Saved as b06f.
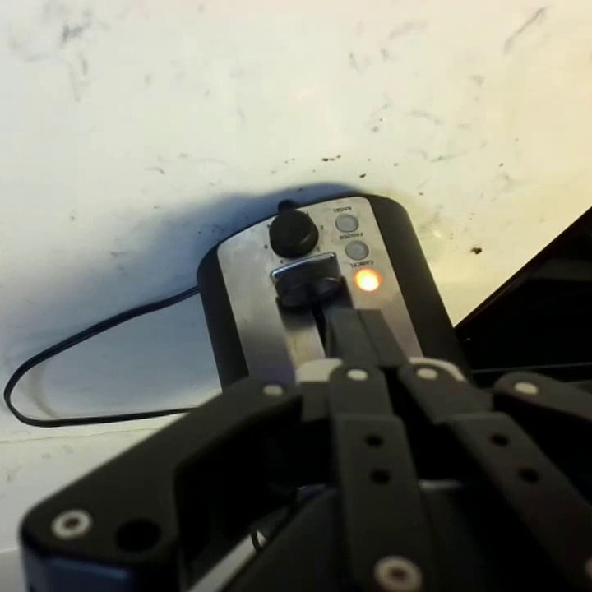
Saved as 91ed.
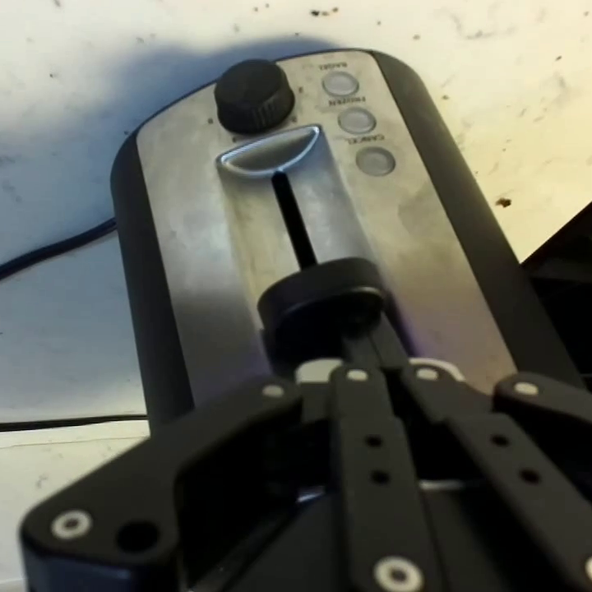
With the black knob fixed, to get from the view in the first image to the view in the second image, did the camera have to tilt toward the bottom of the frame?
Yes.
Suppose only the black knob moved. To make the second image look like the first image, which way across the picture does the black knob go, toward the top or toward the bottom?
Toward the bottom.
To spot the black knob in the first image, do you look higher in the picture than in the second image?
No.
